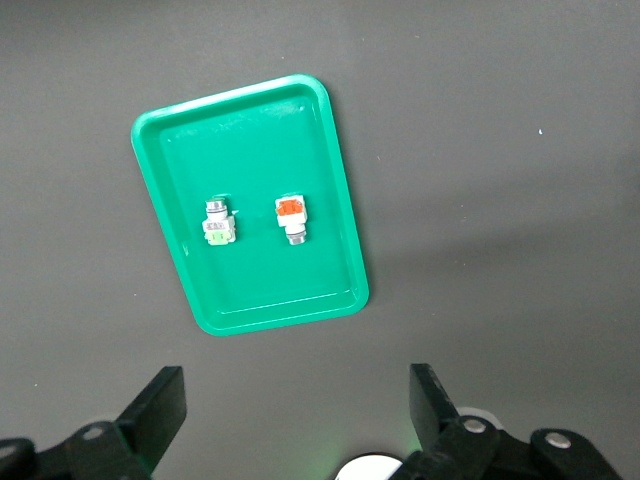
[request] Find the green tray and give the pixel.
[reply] (260, 131)
